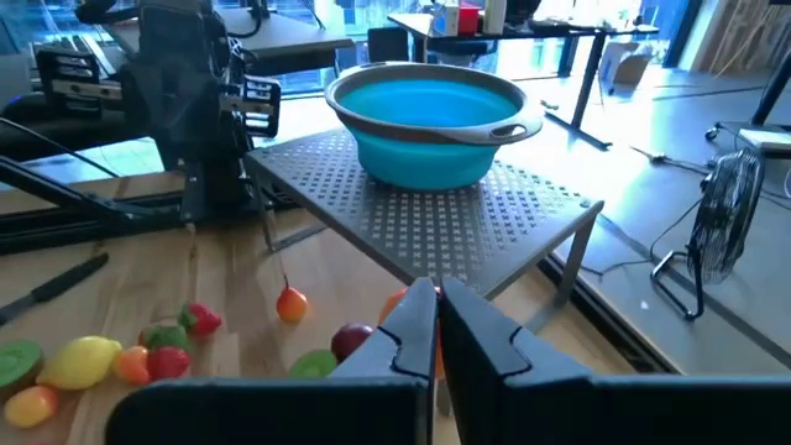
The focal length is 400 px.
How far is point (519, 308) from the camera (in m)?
0.448
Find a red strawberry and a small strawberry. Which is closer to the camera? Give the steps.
Red strawberry: pixel (168, 359), depth: about 35.3 cm
Small strawberry: pixel (199, 320), depth: about 39.4 cm
Compare the depths: 35.3 < 39.4
Closer: red strawberry
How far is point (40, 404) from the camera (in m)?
0.318
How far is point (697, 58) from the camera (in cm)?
447.2
